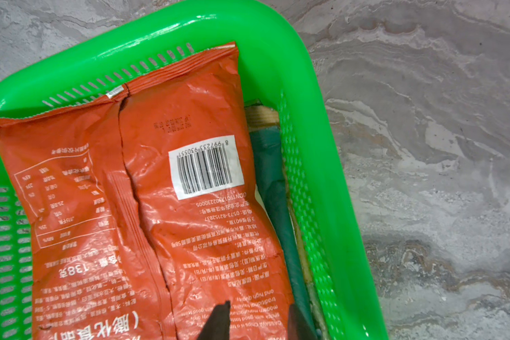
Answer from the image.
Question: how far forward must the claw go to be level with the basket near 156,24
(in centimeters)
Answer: Around 11 centimeters.

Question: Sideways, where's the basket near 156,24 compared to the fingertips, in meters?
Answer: Left by 0.07 meters.

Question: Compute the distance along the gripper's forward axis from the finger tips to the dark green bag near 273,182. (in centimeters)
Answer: Around 9 centimeters.

